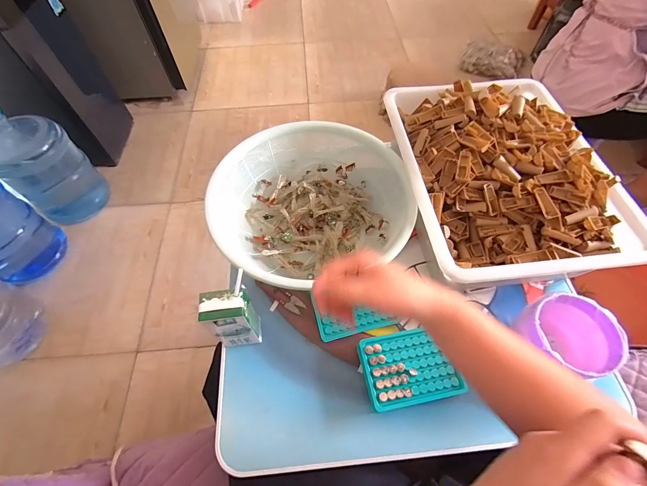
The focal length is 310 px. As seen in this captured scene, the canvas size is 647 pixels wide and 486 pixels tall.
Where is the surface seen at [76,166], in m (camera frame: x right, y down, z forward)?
(-0.912, -0.281, 1.151)

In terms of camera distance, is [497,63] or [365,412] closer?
[365,412]

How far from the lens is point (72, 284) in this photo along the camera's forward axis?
1.043 metres

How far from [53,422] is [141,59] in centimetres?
146.0

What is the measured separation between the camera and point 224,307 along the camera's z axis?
0.377 m

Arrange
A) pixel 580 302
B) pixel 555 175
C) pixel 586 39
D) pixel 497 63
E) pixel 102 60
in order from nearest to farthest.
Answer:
pixel 580 302
pixel 555 175
pixel 586 39
pixel 102 60
pixel 497 63

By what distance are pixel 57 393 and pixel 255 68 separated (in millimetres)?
1676

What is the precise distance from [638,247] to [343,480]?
53.6 cm

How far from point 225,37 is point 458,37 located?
144.1 centimetres

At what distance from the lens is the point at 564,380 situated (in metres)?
0.281

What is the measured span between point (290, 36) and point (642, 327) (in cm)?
214.9

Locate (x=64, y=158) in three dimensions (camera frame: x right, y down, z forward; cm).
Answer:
(-92.8, -30.1, 111.6)

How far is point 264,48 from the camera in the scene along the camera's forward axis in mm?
1821

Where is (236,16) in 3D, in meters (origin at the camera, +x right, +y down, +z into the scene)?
(-0.569, -1.481, 2.045)

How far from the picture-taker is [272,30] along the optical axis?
198.6 centimetres

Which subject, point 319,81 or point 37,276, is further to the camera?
point 319,81

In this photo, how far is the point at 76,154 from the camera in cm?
112.3

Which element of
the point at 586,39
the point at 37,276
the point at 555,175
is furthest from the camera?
the point at 37,276

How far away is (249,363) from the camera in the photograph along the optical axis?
0.469m

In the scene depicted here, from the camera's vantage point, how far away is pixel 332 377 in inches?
19.25

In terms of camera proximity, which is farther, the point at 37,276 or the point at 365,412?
the point at 37,276

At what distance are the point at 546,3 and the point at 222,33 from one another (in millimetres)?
1959

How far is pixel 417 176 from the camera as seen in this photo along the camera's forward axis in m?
0.503
